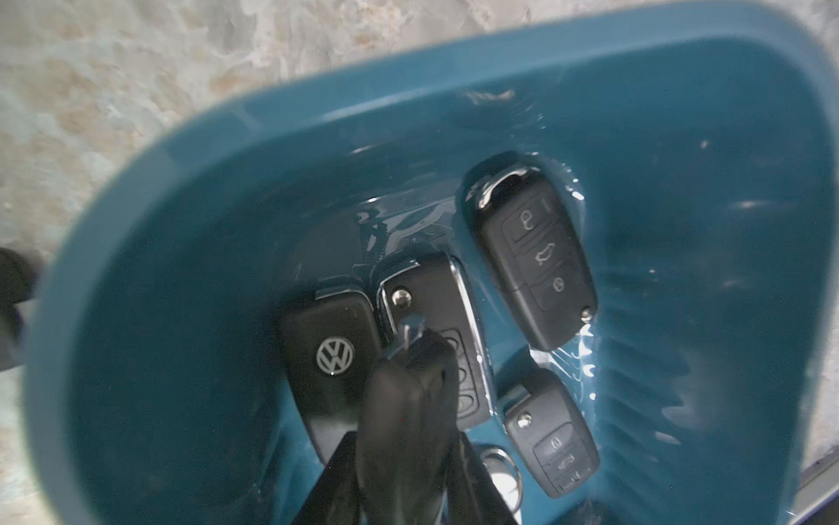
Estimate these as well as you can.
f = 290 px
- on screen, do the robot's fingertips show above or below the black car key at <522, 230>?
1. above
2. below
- 2
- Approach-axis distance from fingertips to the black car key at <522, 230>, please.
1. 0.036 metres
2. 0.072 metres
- 1
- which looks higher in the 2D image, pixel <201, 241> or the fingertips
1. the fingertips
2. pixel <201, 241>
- 2
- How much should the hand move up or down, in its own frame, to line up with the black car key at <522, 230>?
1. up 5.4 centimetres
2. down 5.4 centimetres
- 1
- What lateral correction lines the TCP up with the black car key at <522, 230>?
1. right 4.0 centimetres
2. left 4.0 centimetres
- 1
